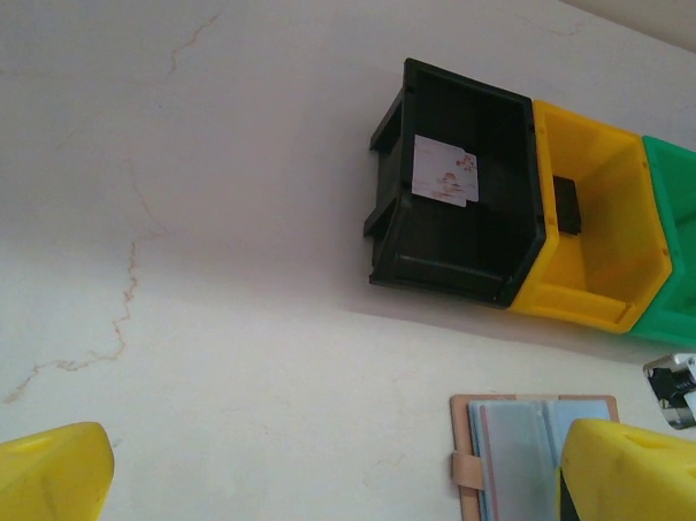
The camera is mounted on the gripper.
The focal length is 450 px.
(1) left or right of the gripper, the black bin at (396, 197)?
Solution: Right.
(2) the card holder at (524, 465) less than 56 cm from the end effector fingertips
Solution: Yes.
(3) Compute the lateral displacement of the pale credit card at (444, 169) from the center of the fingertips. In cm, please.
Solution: Right: 10.5 cm.
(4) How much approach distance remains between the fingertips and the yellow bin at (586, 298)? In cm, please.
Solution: 25.5 cm.
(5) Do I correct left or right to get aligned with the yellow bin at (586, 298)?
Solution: Right.
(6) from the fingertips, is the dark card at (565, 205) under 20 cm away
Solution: No.
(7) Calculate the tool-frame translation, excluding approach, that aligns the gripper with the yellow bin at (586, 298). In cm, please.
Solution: Right: 20.7 cm, down: 10.4 cm.
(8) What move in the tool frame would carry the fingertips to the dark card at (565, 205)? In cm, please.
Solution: Right: 23.4 cm, down: 6.0 cm, forward: 37.1 cm.
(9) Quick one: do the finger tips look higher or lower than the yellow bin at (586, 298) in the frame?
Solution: Lower.
